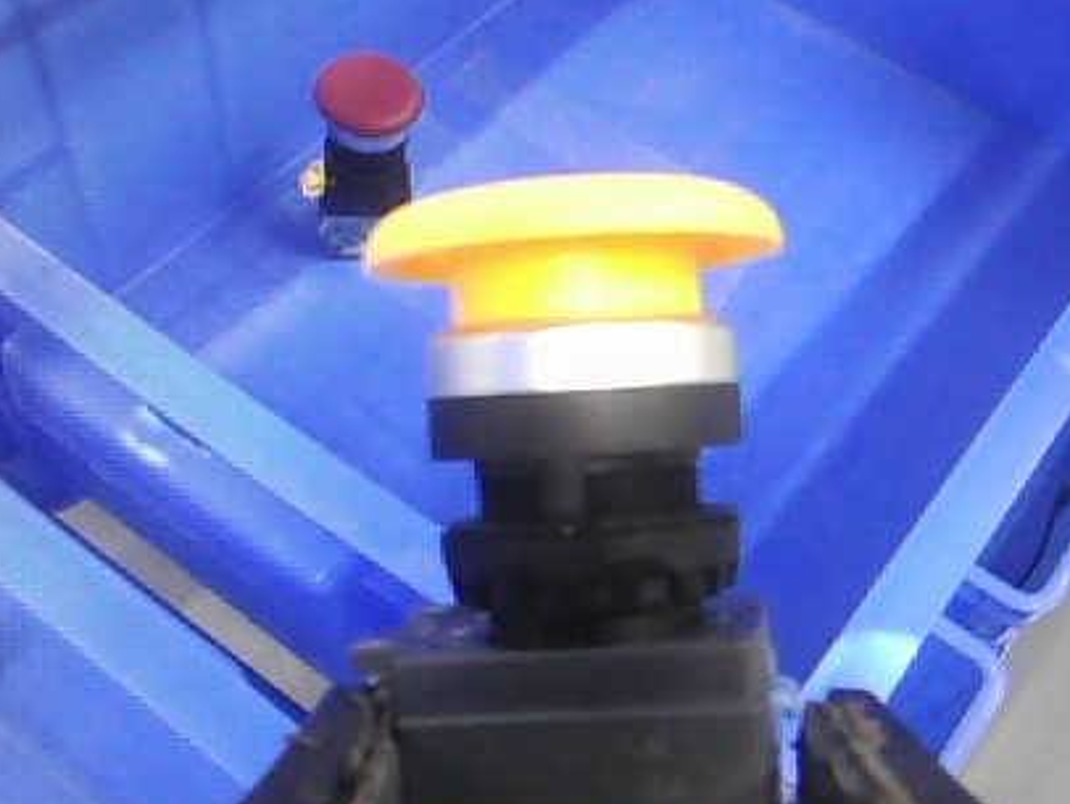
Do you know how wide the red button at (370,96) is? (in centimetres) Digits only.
3.8
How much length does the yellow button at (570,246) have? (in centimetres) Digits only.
3.7
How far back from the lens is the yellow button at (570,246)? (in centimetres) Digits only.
10.9
